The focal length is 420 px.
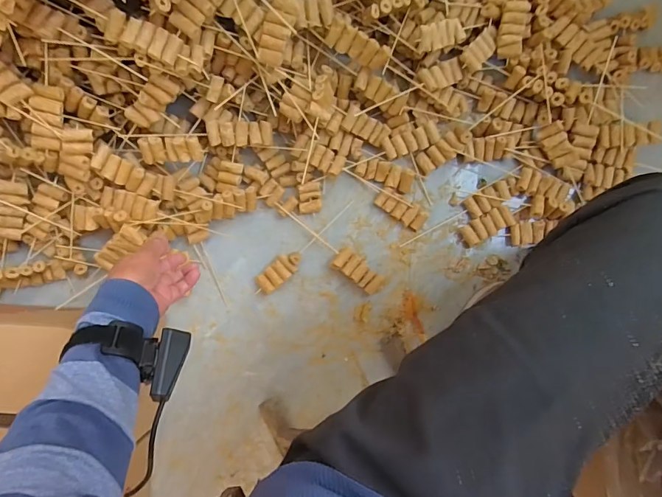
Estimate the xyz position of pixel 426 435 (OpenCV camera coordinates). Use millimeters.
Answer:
(68, 133, 298)

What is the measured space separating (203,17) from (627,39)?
2.240 ft

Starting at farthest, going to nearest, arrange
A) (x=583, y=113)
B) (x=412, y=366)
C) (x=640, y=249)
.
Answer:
(x=583, y=113), (x=412, y=366), (x=640, y=249)

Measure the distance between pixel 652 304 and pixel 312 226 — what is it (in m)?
0.513

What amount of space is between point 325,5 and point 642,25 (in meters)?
0.541

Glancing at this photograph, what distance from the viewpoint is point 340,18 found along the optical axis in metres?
0.616

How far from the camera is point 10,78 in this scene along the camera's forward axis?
565 mm

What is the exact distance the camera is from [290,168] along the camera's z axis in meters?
0.714

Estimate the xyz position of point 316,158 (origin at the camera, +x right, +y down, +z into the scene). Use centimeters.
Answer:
(-2.4, -15.1, 69.9)

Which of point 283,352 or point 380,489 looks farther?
point 283,352

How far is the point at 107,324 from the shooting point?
1.330 ft

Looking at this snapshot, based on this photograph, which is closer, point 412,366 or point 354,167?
point 412,366

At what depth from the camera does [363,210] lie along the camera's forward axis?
740mm

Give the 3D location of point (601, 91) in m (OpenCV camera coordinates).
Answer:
(0.453, -0.263, 0.700)

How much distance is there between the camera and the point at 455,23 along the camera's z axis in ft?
2.142

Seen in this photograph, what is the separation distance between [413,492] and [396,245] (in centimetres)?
47.1

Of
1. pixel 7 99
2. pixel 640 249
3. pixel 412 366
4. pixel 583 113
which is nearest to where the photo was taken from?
pixel 640 249

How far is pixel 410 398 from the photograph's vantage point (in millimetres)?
333

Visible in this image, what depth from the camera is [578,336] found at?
0.968 feet

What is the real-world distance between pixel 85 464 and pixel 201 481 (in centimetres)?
47.7

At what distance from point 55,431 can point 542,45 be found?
0.815 m

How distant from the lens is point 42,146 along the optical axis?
0.609m

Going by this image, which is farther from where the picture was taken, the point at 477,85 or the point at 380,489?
the point at 477,85
